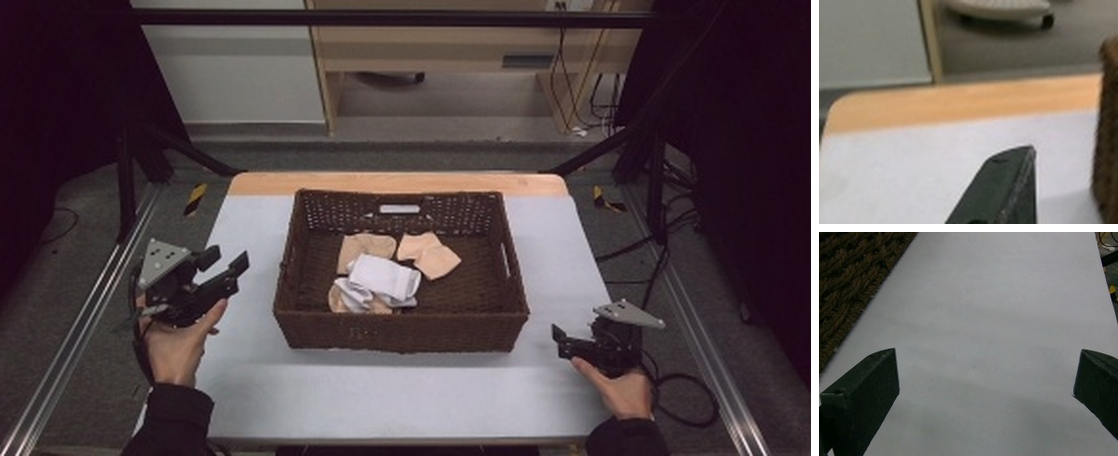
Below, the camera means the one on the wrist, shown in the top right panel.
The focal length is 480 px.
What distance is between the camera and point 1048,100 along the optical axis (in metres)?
0.48

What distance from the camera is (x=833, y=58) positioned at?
61.39 inches

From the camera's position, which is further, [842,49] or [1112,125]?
[842,49]

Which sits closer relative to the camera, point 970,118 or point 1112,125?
point 1112,125

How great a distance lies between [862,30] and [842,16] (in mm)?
60

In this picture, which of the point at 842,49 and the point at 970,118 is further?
the point at 842,49

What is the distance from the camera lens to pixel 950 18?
2.16 metres

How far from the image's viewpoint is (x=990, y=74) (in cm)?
175.0

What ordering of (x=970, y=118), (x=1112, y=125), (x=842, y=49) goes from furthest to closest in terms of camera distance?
1. (x=842, y=49)
2. (x=970, y=118)
3. (x=1112, y=125)

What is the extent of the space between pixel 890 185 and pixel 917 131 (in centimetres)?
6.8

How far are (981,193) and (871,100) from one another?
0.44 m

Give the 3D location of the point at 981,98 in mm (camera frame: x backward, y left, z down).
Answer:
(-500, -15, -13)

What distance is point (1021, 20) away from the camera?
2.09 meters

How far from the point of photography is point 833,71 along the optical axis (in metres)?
1.58

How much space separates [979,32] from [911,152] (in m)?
1.66

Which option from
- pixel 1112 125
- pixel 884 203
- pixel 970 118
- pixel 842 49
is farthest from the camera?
pixel 842 49

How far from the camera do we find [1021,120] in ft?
1.45

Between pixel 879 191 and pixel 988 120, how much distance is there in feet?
0.38

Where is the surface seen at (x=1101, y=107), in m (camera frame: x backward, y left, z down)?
(-0.302, -0.085, -0.003)

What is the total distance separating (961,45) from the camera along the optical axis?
1947 mm

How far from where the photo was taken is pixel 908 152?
1.376 ft

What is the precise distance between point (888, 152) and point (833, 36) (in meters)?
1.17

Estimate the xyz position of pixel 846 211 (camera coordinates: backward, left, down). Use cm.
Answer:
(-36.8, 8.3, 7.2)
